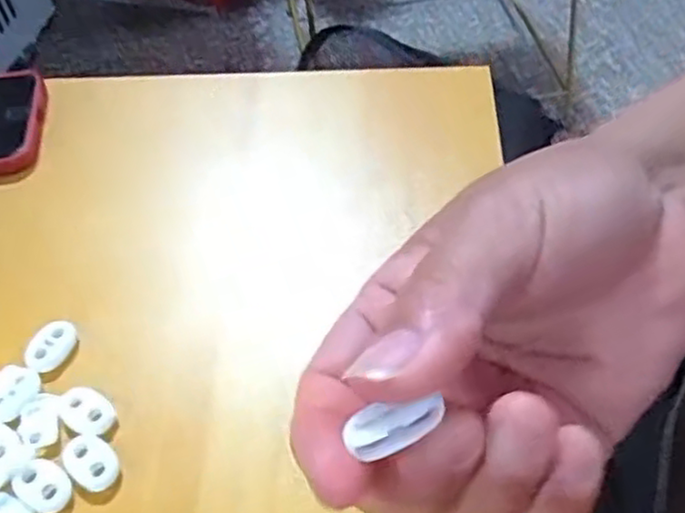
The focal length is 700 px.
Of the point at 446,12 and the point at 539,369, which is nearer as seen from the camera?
the point at 539,369

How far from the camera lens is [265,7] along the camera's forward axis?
134.0 cm

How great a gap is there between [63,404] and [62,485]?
31 mm

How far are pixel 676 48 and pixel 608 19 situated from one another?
4.99 inches

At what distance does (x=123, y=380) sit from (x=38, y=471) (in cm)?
4.6

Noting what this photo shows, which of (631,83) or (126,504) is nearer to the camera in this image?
(126,504)

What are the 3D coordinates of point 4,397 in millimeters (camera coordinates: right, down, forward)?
(-127, 53, 260)

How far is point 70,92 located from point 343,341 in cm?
27.7

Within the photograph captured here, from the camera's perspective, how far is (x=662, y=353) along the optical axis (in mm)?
183

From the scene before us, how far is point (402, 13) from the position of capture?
51.14 inches

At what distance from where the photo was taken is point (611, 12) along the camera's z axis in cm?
126.8

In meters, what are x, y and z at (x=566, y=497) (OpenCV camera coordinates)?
(0.048, 0.052, 0.153)

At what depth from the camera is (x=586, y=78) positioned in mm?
1163

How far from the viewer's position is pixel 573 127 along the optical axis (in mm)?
1123

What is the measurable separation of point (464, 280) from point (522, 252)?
1.6 cm

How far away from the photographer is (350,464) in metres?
0.141

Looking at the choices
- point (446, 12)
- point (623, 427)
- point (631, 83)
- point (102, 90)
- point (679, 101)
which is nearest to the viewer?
point (623, 427)

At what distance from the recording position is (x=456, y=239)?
16.7 centimetres

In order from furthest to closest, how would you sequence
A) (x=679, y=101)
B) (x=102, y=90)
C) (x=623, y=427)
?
(x=102, y=90)
(x=679, y=101)
(x=623, y=427)

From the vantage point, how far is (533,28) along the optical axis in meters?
1.232

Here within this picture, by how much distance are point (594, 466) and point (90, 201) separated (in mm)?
340

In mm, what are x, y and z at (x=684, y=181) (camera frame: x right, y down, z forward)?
(95, -21, 198)
